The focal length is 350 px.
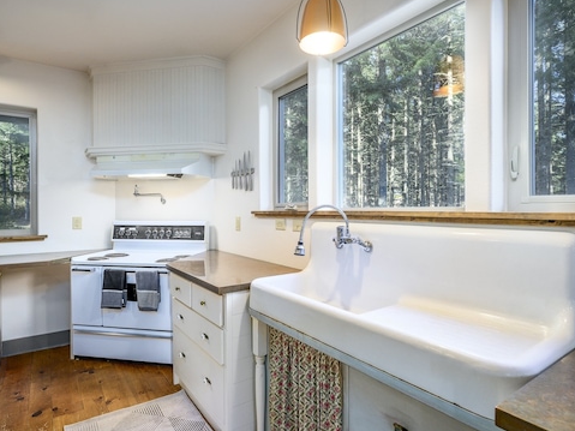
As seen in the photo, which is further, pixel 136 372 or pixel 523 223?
pixel 136 372

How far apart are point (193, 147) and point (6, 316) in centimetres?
201

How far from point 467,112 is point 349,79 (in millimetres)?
825

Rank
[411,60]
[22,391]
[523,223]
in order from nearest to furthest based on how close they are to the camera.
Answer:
1. [523,223]
2. [411,60]
3. [22,391]

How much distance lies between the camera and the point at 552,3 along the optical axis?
1175mm

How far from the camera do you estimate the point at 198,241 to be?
2920 mm

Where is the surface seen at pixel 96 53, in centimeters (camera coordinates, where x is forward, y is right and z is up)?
(265, -152, 129)

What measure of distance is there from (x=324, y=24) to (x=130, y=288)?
2103 mm

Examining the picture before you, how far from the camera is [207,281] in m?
1.65

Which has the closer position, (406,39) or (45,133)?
(406,39)

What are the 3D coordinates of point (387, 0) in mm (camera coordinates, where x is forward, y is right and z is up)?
(1542, 445, 965)

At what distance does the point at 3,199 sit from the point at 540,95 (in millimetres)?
3591

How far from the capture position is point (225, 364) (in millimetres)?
1606

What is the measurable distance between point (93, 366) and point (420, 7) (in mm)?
2999

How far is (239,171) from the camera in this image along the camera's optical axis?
2.68m

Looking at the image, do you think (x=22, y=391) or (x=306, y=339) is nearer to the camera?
(x=306, y=339)

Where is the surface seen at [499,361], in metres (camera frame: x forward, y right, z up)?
(0.74, 0.44, -0.30)

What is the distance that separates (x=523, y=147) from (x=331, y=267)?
35.3 inches

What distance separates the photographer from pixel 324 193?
1975 mm

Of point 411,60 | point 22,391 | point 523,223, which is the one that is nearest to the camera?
point 523,223

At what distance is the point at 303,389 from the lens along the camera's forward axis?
1378 millimetres

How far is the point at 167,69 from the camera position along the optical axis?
2.79m

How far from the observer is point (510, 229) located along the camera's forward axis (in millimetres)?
1099
